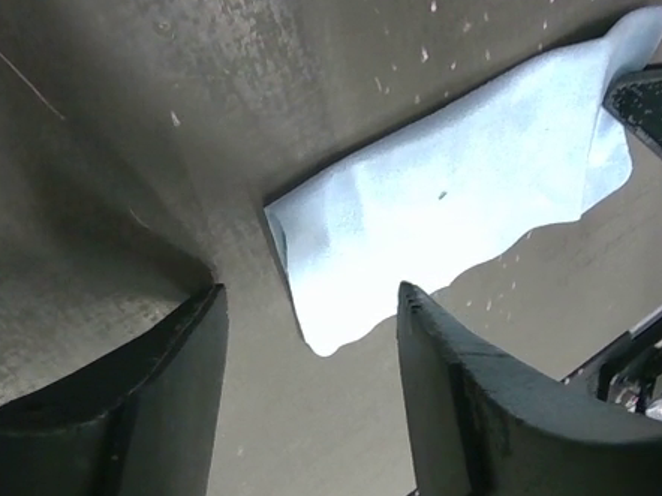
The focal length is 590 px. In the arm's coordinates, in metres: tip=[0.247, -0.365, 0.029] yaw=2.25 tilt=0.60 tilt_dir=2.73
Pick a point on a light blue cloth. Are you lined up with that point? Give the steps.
Light blue cloth: at (526, 152)
Spot straight below the gripper: (284, 271)
Error right in the picture ~ 0.087 m
Error up in the picture ~ 0.012 m
Picture right, in the arm's axes = (cos(yaw), sin(yaw)) = (cos(2.25), sin(2.25)) = (-0.628, 0.778)
Picture up, in the arm's axes = (-sin(yaw), cos(yaw)) = (-0.778, -0.628)
Move = error right * picture right + error up * picture up = 0.087 * (-0.628, 0.778) + 0.012 * (-0.778, -0.628) = (-0.064, 0.060) m
New position = tip + move = (0.247, -0.365) + (-0.064, 0.060) = (0.183, -0.305) m
Length of the move = sqrt((-0.064)**2 + 0.060**2) = 0.088 m
Lined up (within 0.02 m)? 0.088 >= 0.02, so no
